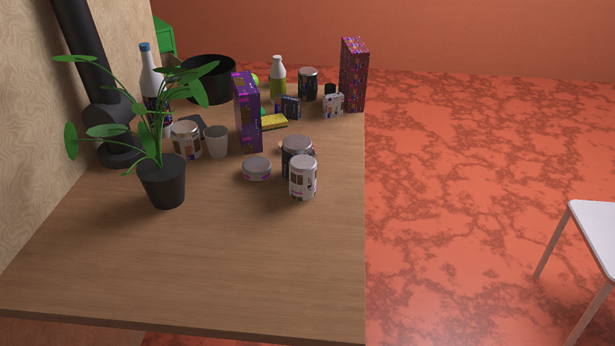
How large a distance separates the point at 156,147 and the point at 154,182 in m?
0.09

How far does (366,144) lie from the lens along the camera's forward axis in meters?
2.95

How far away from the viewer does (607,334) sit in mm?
1860

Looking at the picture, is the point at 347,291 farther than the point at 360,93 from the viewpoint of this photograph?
No

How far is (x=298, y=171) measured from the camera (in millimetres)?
1146

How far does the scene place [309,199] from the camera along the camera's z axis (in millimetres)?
1210

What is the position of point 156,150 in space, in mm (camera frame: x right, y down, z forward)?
(-372, -57, 1101)

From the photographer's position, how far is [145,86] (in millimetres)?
1328

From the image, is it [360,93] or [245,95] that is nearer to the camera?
[245,95]

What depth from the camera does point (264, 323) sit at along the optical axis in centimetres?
91.1

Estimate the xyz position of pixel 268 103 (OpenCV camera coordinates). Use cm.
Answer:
(-14.3, -25.6, 163.9)

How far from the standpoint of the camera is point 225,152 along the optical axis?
1364 millimetres

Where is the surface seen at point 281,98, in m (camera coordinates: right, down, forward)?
(-0.090, -0.254, 1.519)

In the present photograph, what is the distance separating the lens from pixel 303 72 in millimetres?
1598

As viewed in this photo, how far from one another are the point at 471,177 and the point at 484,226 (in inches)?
16.63

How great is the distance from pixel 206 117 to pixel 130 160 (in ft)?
1.10

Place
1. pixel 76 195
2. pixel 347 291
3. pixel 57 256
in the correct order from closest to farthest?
pixel 347 291
pixel 57 256
pixel 76 195

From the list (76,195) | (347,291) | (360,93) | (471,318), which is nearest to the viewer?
(347,291)

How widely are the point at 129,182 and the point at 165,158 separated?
0.18 meters

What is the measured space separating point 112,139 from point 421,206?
67.31 inches

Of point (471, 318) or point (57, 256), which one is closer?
point (57, 256)

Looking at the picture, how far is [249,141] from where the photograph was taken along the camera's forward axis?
1352 millimetres

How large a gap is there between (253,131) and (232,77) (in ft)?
0.58
